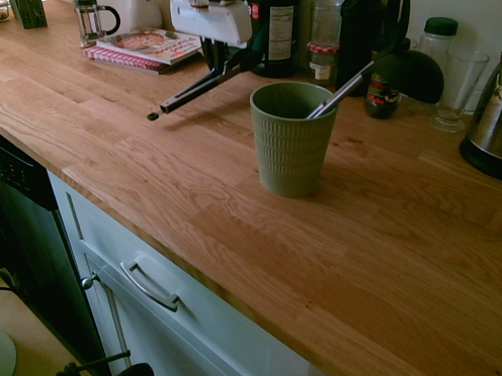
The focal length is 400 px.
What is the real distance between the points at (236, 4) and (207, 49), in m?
0.134
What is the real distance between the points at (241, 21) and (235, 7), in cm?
2.7
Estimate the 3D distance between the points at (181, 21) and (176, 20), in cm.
1.6
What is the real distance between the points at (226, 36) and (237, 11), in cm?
5.9
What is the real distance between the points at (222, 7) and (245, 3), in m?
0.047
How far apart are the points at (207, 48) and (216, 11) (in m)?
0.098
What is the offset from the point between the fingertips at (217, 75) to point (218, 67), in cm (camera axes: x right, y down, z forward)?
0.4, -1.4, -2.4
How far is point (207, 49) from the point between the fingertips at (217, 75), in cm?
6.6
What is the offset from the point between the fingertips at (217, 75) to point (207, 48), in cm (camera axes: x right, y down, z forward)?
-1.6, -5.0, -4.3
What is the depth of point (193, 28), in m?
0.815
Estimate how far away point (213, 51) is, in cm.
82.0
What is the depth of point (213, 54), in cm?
82.5
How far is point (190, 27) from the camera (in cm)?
82.0
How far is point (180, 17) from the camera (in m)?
0.826
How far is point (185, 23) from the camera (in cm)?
82.5
